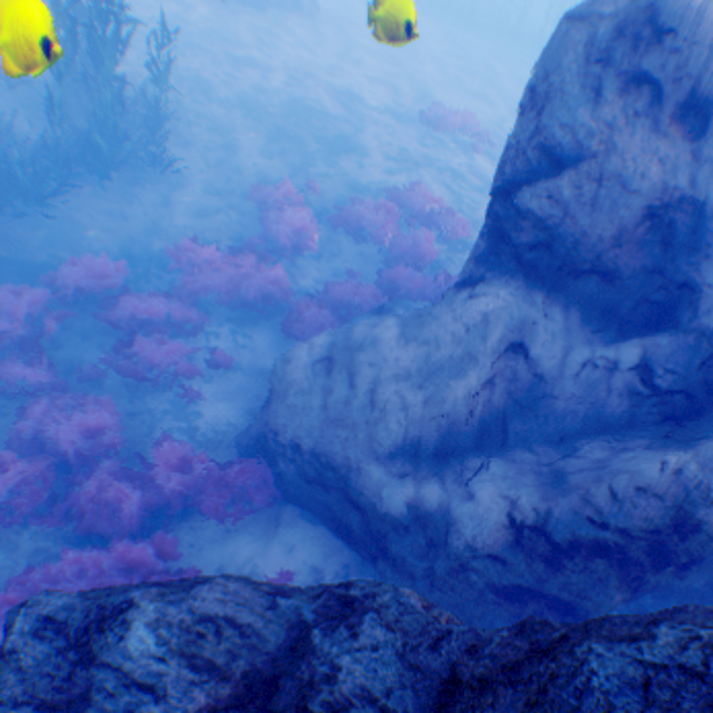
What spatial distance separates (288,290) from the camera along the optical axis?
14601 millimetres

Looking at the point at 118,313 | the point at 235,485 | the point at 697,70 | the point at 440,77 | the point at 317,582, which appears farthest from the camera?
the point at 440,77

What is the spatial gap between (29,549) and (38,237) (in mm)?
7119

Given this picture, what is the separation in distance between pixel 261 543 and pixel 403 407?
117 inches

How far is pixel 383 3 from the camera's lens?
711 centimetres

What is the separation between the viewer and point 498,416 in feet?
27.8

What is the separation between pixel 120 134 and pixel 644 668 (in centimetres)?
1794

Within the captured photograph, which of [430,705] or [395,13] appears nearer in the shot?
[430,705]

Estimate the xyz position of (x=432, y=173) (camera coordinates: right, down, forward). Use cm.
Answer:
(237, -525, 1986)

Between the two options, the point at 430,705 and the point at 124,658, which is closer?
the point at 430,705

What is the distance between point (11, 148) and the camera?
640 inches

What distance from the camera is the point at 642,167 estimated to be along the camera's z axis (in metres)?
7.90

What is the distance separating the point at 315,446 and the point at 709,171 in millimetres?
6259

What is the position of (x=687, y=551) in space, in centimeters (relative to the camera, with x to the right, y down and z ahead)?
(347, 204, 627)

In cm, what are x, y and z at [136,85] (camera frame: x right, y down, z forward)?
(-554, -697, 1946)

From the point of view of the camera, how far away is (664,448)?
6.37 meters

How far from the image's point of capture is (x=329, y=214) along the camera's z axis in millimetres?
17462

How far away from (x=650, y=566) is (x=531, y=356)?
3.05 meters

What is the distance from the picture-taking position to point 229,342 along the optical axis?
531 inches

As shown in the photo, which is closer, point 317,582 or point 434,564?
point 317,582

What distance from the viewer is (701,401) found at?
24.6 feet

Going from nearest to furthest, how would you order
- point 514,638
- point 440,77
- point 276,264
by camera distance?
point 514,638
point 276,264
point 440,77

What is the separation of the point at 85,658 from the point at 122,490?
597cm
